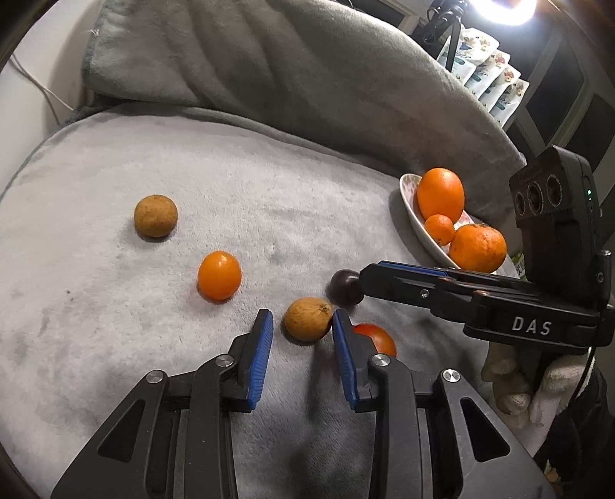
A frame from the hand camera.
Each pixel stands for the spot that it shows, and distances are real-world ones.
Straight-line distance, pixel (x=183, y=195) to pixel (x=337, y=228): 12.8 cm.
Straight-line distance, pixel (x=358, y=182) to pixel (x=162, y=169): 20.9 cm.
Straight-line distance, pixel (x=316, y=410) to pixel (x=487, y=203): 52.1 cm.
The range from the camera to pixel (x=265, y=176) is 20.5 cm.
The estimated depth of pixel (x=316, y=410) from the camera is 10.3 cm.
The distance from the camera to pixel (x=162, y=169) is 16.1 cm.
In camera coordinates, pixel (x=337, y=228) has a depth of 19.9 cm.
